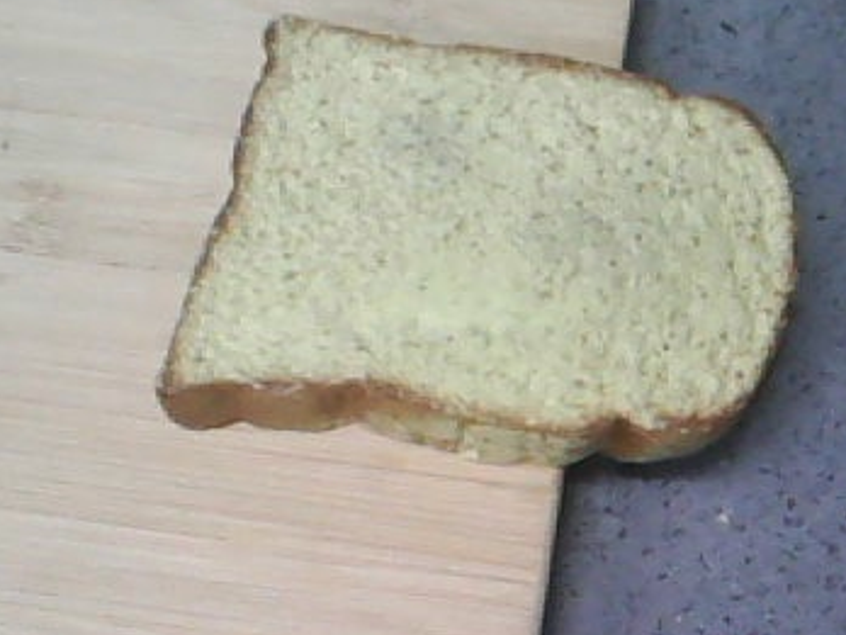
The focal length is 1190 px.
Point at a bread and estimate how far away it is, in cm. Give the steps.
Position in the image: (492, 254)
Edges: (219, 218), (786, 307)
Apparent span = sqrt((786 - 219)^2 + (307 - 218)^2) = 574 px
Physical span ≈ 13.8 cm
Depth = focal length * physical span / apparent span = 1190 * 13.8 / 574 = 28.6 cm
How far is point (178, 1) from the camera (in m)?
0.345
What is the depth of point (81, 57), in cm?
33.4
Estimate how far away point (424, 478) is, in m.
0.281
